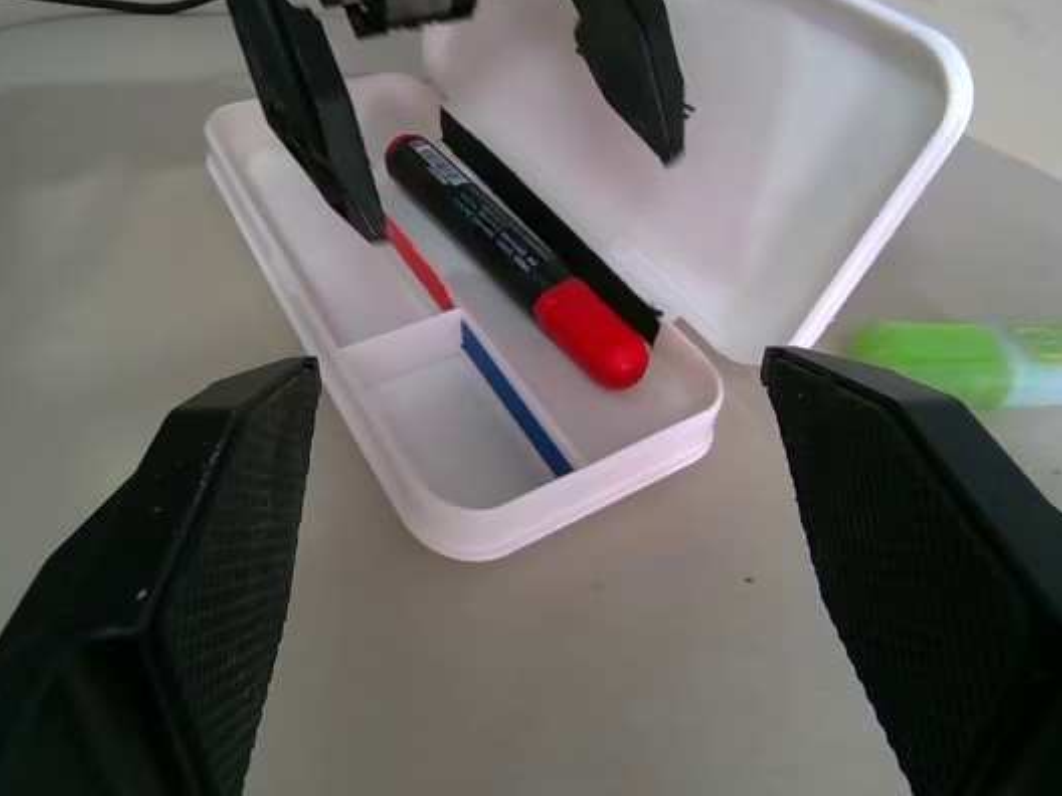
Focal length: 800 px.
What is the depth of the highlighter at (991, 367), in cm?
22.6
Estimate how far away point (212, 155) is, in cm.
29.3
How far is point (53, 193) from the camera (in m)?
0.289
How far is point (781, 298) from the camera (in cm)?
21.1
